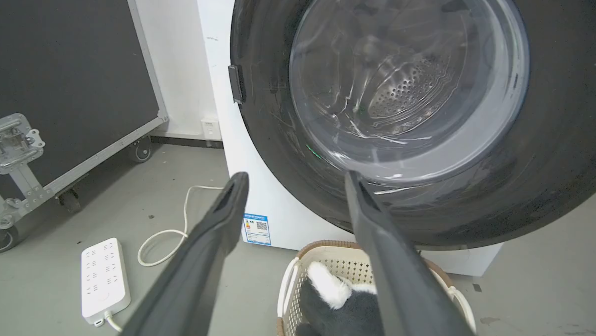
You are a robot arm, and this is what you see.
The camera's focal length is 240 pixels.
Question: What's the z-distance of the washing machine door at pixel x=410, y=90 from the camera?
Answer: Roughly 414 millimeters from the viewpoint.

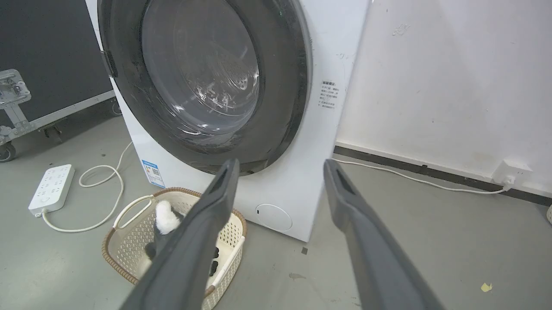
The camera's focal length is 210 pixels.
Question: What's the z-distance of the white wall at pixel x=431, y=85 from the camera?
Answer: Roughly 763 millimeters from the viewpoint.

